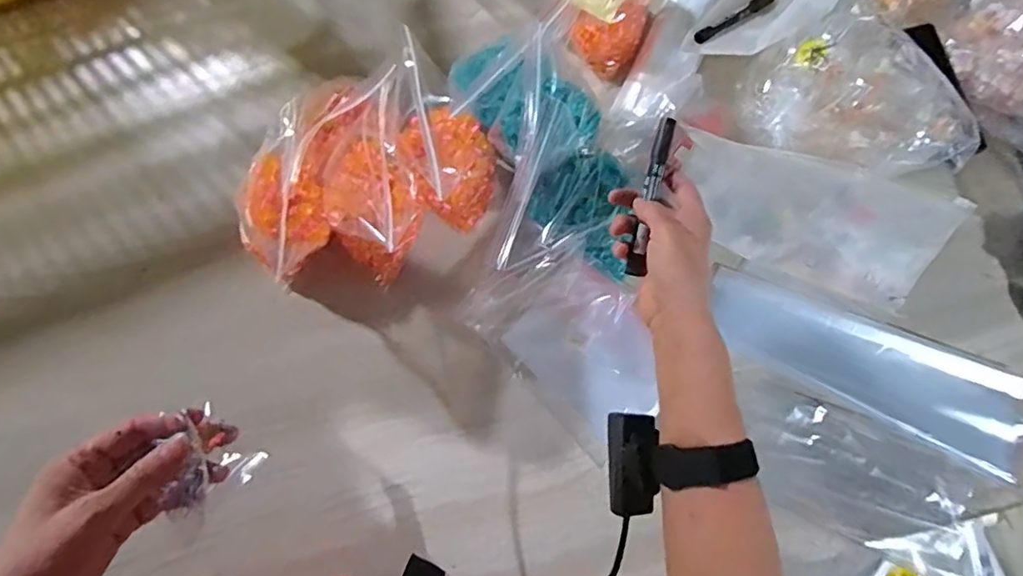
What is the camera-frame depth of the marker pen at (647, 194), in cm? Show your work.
Edge pixels: (667, 117), (633, 276)
True size across the view ≈ 13.7 cm
Size in pixels = √((667 − 633)² + (276 − 117)²) = 163 px
Focal length ≈ 570 px
Distance = focal length × true size / size in pixels = 570 × 13.7 / 163 = 47.9 cm
